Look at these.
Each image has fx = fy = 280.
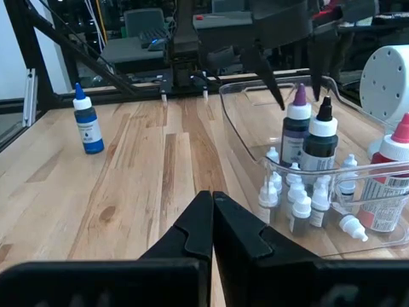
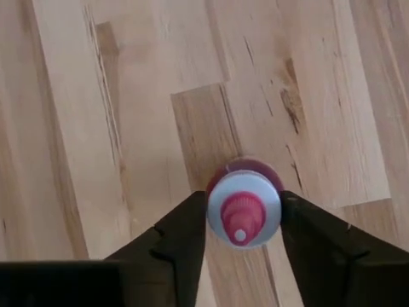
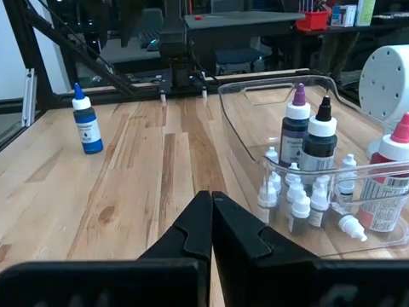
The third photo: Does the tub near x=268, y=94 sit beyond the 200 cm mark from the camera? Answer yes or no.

No

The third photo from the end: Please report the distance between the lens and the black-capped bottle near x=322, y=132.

The black-capped bottle near x=322, y=132 sits about 30 cm away.

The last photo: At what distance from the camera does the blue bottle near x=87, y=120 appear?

Roughly 45 cm.

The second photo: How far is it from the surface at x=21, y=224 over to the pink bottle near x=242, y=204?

Straight line: 20 cm.

